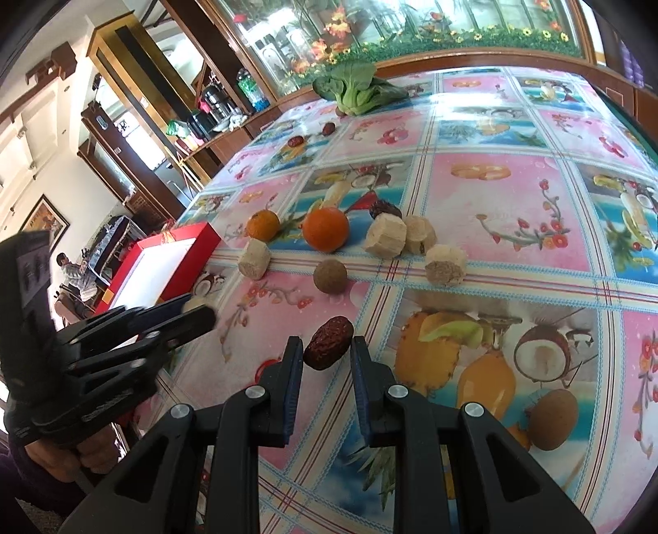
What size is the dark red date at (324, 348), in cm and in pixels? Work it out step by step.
True span ≈ 2.9 cm
Opposite edges: (310, 367), (348, 320)
Apparent span = √((348 − 310)² + (367 − 320)²) = 60 px
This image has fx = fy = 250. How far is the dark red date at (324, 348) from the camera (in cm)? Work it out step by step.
Distance from the camera = focal length × true span / apparent span = 250 × 2.9 / 60 = 12.1 cm
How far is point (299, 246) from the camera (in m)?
0.212
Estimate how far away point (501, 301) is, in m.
0.110
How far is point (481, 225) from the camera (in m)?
0.142
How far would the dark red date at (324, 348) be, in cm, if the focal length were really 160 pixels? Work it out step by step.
Distance from the camera = focal length × true span / apparent span = 160 × 2.9 / 60 = 7.7 cm
